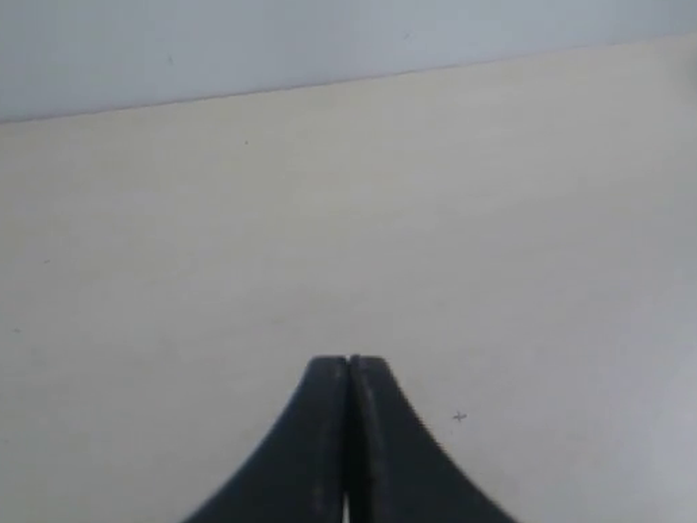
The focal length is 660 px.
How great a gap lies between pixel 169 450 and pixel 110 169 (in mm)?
262

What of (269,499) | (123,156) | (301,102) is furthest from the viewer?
(301,102)

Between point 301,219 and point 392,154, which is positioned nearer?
point 301,219

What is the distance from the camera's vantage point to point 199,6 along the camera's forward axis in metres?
0.559

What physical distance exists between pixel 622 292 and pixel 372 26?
1.128 feet

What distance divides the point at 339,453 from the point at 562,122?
666 millimetres

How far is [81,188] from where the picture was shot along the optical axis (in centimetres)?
52.5

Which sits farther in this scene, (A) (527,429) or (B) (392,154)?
(B) (392,154)

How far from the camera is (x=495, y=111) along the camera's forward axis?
69.2 centimetres

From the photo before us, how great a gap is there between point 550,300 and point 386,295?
0.126m

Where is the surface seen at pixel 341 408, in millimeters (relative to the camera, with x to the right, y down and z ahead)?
(-1, 21, 97)

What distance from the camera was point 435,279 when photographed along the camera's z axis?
1.660ft

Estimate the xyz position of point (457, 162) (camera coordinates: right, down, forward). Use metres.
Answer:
(0.102, -0.092, 0.618)

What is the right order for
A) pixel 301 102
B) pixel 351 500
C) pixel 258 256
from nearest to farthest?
pixel 351 500 < pixel 258 256 < pixel 301 102

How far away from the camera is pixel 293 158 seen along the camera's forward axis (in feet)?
1.935

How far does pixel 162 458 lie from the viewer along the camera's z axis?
0.378m

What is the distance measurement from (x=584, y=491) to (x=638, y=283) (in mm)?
200

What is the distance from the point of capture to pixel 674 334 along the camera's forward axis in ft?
1.641

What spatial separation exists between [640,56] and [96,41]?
0.646 meters

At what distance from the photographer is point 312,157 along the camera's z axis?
0.595 m

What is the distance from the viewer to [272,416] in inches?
15.96

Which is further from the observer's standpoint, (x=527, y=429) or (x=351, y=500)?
(x=527, y=429)

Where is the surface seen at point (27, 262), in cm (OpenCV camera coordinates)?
(-22.2, 0.1, 46.4)
